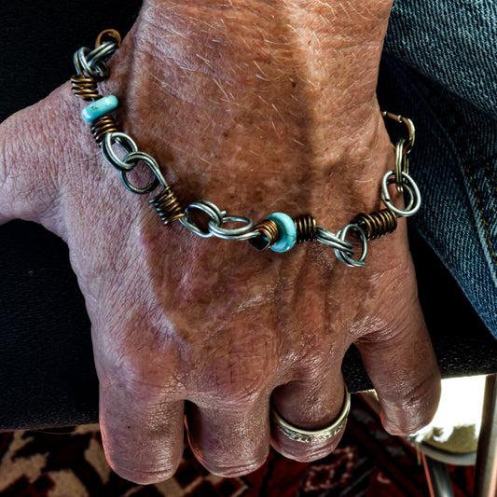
The real-world distance between the silver ring located at [310, 434] and the blue bead located at [283, 231] is approximately seven centimetres.
The distance between the lens and the silver ring is twenty-six centimetres.
As the crow flies, the spot at pixel [107, 375] to the coiled wire located at [377, 223] is nine centimetres.
The distance between the lens and the spot at pixel [165, 359] is twenty-three centimetres.
Along the camera's viewing axis, the blue bead located at [283, 231] is twenty-three centimetres out.
Measured in 3D, the distance from the spot at pixel [45, 31] to the spot at pixel [165, 359] is eleven centimetres.
Measured from the camera, the coiled wire located at [377, 223] is twenty-four centimetres away.
